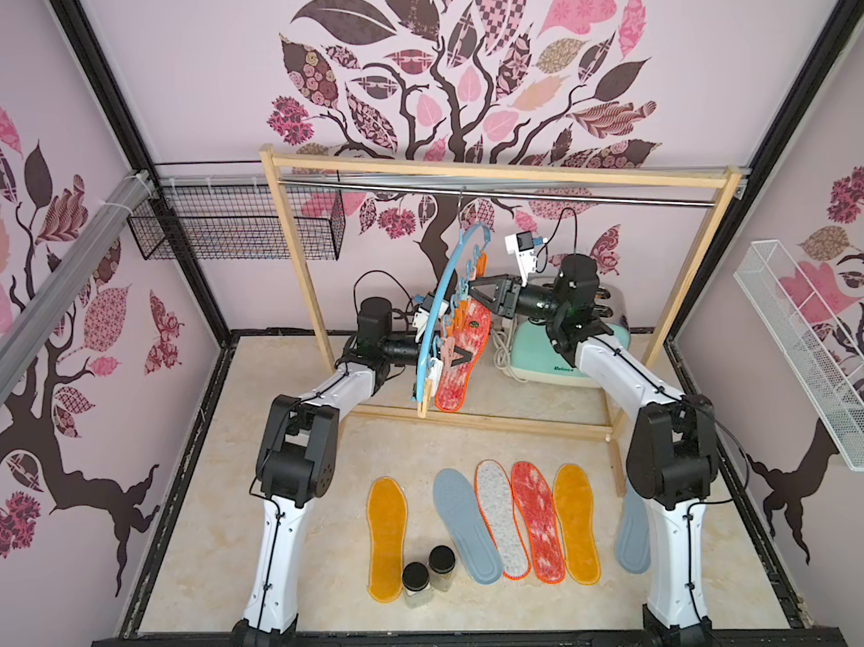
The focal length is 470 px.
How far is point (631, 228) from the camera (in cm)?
105.9
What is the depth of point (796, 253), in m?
0.86
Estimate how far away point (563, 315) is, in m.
0.77
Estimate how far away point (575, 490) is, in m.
0.95
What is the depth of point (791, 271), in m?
0.86
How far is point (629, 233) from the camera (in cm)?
107.0
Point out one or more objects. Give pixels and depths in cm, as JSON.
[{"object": "grey blue insole", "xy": [453, 490], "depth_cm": 95.4}, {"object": "orange rimmed grey insole", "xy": [492, 483], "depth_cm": 95.6}, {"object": "white wire basket", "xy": [835, 389], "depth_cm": 78.2}]
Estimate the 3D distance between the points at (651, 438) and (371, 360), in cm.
46.9
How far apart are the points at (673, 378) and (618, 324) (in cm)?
26.5
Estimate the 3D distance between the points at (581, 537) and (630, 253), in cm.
66.8
